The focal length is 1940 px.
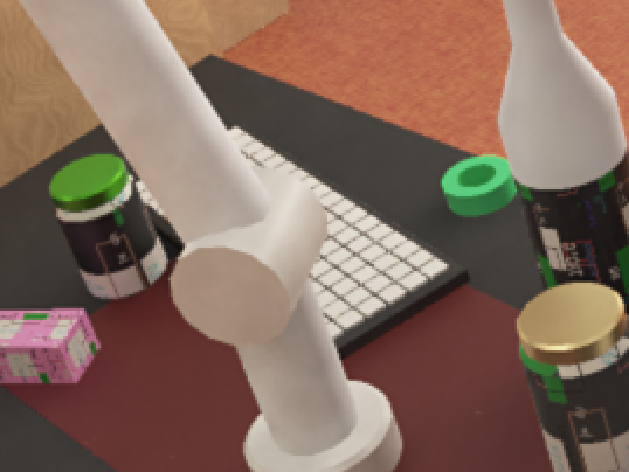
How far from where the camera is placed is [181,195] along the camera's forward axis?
45.82 inches

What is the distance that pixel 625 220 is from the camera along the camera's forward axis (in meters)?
1.250

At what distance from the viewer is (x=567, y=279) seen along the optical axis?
1.270 m

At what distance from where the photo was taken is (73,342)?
58.11 inches

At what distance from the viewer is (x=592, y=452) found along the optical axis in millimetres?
1149
